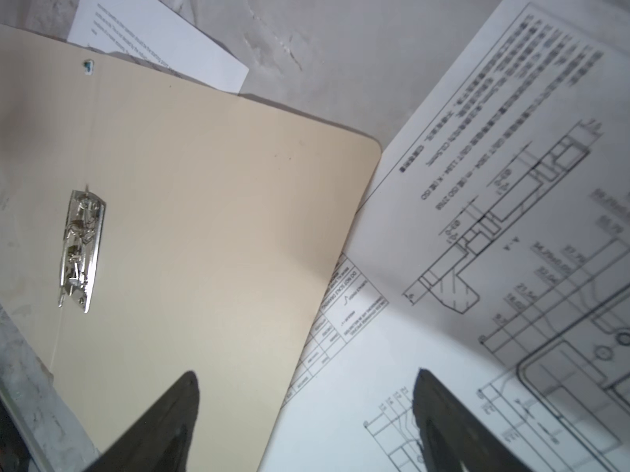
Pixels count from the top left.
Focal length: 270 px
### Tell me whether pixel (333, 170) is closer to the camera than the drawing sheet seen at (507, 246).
No

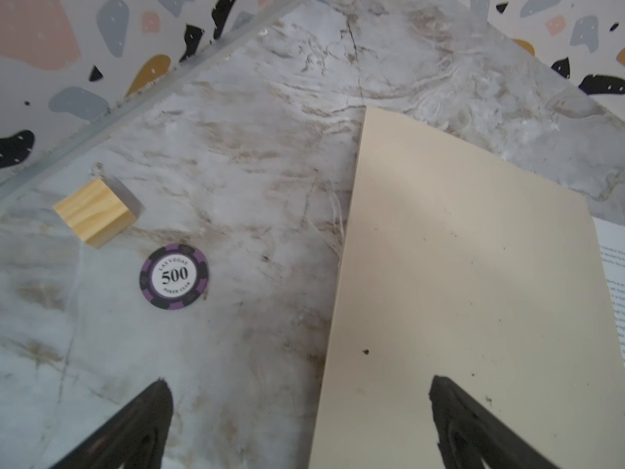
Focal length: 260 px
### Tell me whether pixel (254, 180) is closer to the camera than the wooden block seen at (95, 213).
No

